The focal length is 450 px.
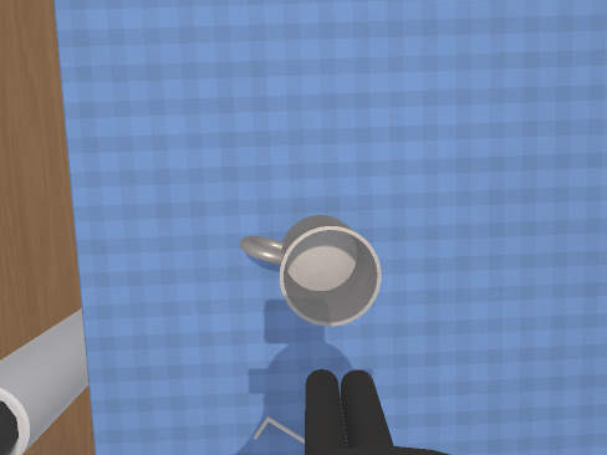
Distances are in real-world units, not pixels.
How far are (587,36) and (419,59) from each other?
161mm

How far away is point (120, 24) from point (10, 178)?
3.515 feet

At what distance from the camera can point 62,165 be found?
1.262 m

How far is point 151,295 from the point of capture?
44.0cm

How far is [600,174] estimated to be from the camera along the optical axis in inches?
17.55

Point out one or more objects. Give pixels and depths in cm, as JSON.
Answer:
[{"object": "mug", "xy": [322, 269], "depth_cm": 44.0}, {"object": "hex key", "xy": [280, 427], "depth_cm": 45.6}]

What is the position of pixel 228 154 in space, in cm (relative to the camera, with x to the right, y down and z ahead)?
(-7.2, -6.9, 42.8)

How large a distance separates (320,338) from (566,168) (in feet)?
0.960

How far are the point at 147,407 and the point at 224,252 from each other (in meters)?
0.175

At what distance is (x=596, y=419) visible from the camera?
0.474 metres

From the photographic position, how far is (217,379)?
452 mm

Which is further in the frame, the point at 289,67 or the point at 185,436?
the point at 185,436

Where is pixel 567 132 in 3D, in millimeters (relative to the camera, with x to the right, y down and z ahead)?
(255, -92, 440)

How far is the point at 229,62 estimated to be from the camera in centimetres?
41.9

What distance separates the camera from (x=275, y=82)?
0.423 meters

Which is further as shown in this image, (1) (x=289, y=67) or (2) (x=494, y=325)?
(2) (x=494, y=325)

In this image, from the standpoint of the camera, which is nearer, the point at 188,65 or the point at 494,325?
the point at 188,65

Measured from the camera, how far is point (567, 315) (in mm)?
460
